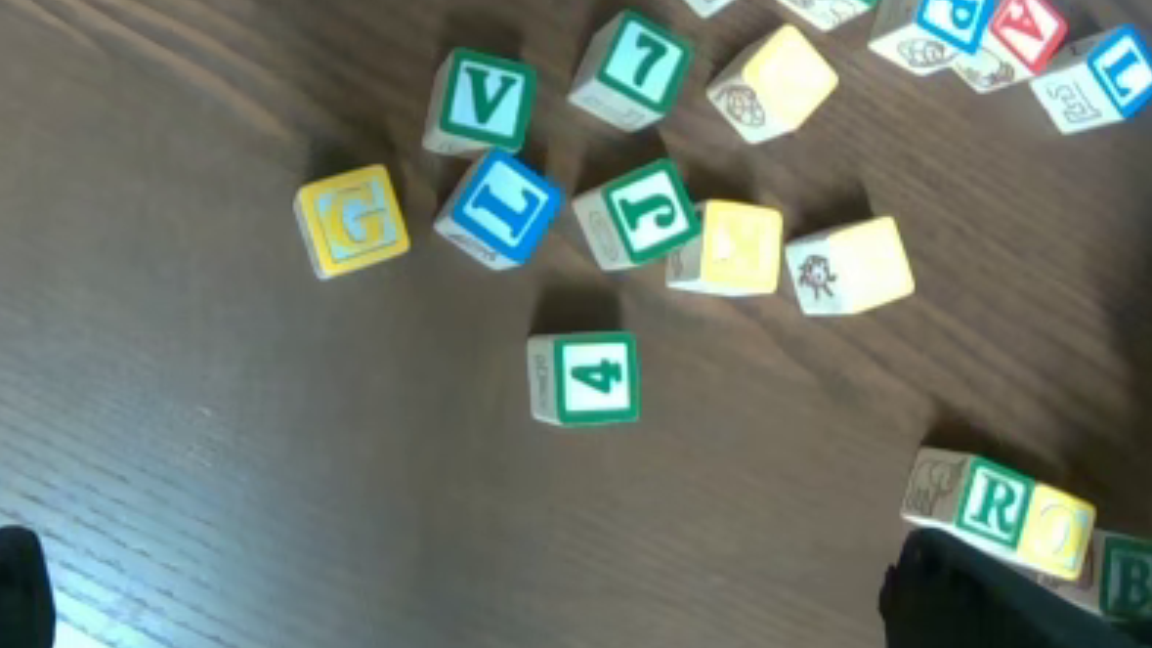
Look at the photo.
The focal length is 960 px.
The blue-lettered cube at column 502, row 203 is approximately 1.3 in in width.
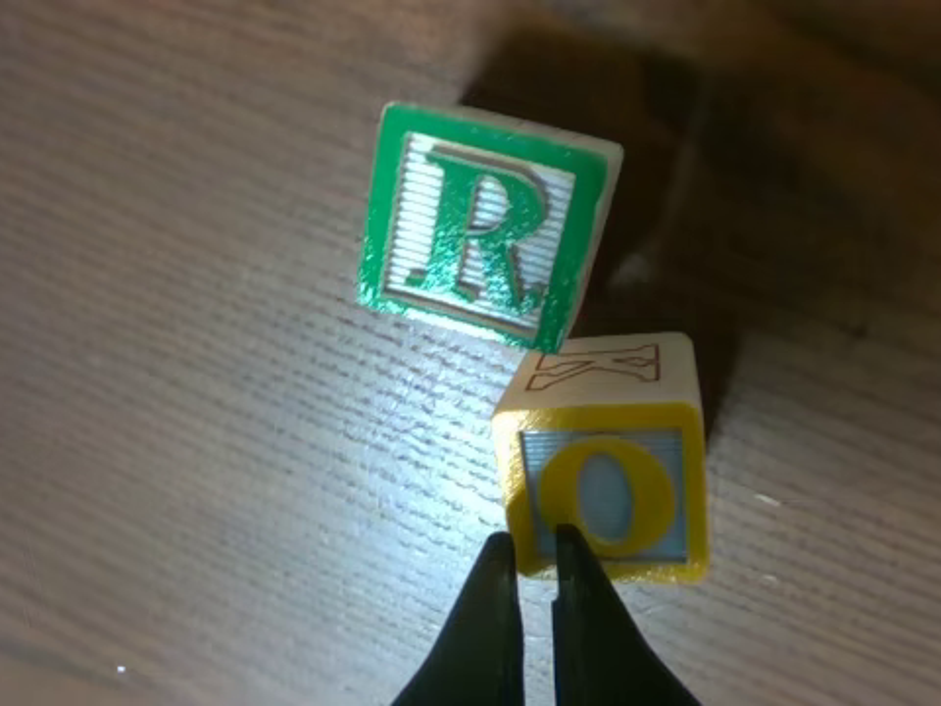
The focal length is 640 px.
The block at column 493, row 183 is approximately 1.2 in in width.
